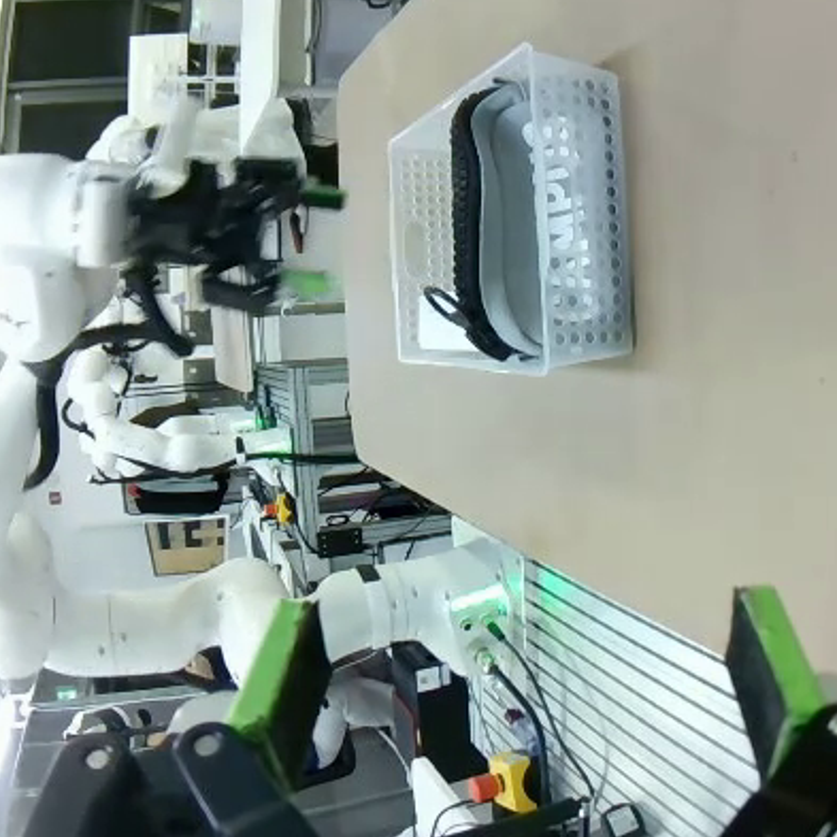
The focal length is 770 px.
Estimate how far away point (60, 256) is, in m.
0.552
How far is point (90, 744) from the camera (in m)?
0.101
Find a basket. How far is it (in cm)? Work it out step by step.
Location: (582, 211)
Edge pixels: (498, 59), (516, 372)
Span in pixels = sqrt((516 - 498)**2 + (372 - 59)**2) = 314 px
Physical span ~ 21.3 cm
Depth = focal length * physical span / span in pixels = 770 * 21.3 / 314 = 52.2 cm
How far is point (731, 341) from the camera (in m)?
0.423
